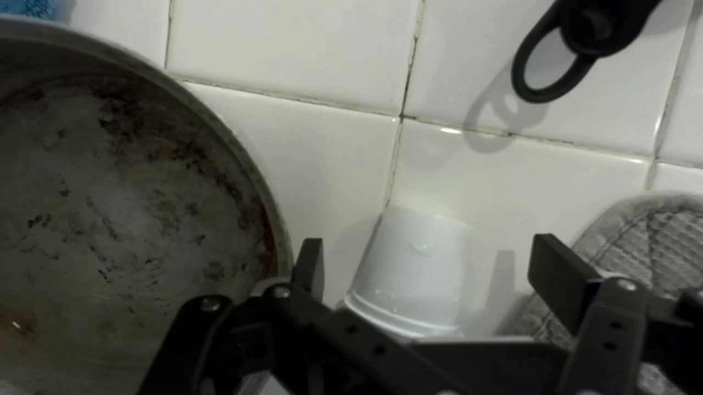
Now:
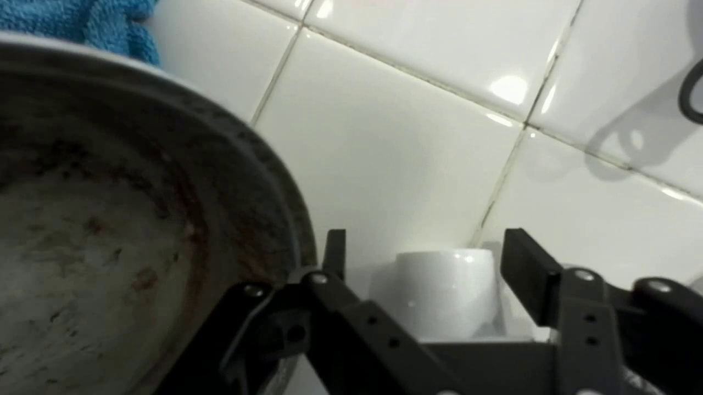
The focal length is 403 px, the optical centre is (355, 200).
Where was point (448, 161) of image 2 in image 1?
[337, 173]
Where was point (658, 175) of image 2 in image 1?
[539, 134]
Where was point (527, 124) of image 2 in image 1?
[403, 116]
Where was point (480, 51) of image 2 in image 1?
[340, 55]
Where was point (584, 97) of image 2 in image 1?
[451, 74]
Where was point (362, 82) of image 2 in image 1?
[238, 118]
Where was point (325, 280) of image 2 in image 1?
on the gripper
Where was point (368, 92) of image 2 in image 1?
[247, 127]
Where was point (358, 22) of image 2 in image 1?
[216, 58]
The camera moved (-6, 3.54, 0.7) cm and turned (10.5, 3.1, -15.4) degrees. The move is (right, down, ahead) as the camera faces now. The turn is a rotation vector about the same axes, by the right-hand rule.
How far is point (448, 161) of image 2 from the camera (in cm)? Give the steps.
Match in image 1: (337, 173)
Lens distortion: small
Corrected for the turn = (337, 173) rotated by (-10.5, -3.1, 15.4) degrees = (313, 239)
Parallax in x = 313 - 448 = -135 px
Pixels from centre = 313 - 355 = -42 px
Depth = (focal length * move right - pixels from centre * move ahead) / parallax = (403 * (-6) - (-42) * 0.7) / (-135) = (-2418 - (-29.4)) / (-135) = -2388.6 / (-135) = 17.7 cm
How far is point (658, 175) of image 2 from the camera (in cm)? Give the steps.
Match in image 1: (539, 134)
Lens distortion: small
Corrected for the turn = (539, 134) rotated by (-10.5, -3.1, 15.4) degrees = (514, 255)
Parallax in x = 514 - 658 = -144 px
Pixels from centre = 514 - 355 = 159 px
Depth = (focal length * move right - pixels from centre * move ahead) / parallax = (403 * (-6) - 159 * 0.7) / (-144) = (-2418 - 111.3) / (-144) = -2529.3 / (-144) = 17.6 cm
